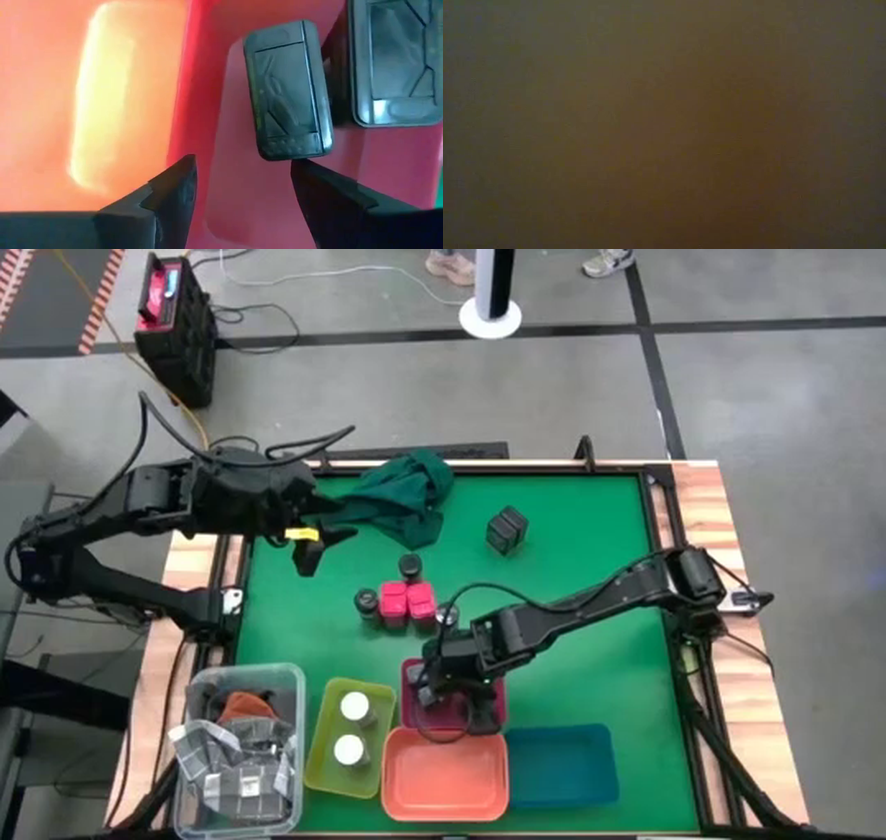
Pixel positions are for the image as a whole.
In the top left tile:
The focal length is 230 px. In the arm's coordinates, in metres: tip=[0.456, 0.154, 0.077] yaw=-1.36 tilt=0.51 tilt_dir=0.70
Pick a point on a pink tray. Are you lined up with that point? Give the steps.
Pink tray: at (387, 159)
Spot straight below the gripper: (259, 157)
Gap right in the image ≈ 0.090 m
Gap up in the image ≈ 0.000 m
Image right, in the arm's axes = (cos(yaw), sin(yaw)) = (cos(-1.36), sin(-1.36)) = (0.209, -0.978)
Image up, in the arm's axes = (-sin(yaw), cos(yaw)) = (0.978, 0.209)
Move = gap right × image right + gap up × image up = 0.090 × (0.209, -0.978) + 0.000 × (0.978, 0.209) = (0.019, -0.088) m
New position = tip + move = (0.456, 0.154) + (0.019, -0.088) = (0.475, 0.066) m
Length of the move = √(0.019² + (-0.088)²) = 0.090 m
Lined up (within 0.02 m)? 0.090 ≥ 0.02, so no
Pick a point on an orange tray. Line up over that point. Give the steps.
Orange tray: at (125, 89)
Spot straight below the gripper: (259, 157)
Gap right in the image ≈ -0.122 m
Gap up in the image ≈ 0.060 m
Image right, in the arm's axes = (cos(yaw), sin(yaw)) = (cos(-1.36), sin(-1.36)) = (0.209, -0.978)
Image up, in the arm's axes = (-sin(yaw), cos(yaw)) = (0.978, 0.209)
Move = gap right × image right + gap up × image up = -0.122 × (0.209, -0.978) + 0.060 × (0.978, 0.209) = (0.033, 0.132) m
New position = tip + move = (0.456, 0.154) + (0.033, 0.132) = (0.489, 0.286) m
Length of the move = √(0.033² + 0.132²) = 0.136 m
Lined up to begin with (within 0.02 m)? 0.136 ≥ 0.02, so no
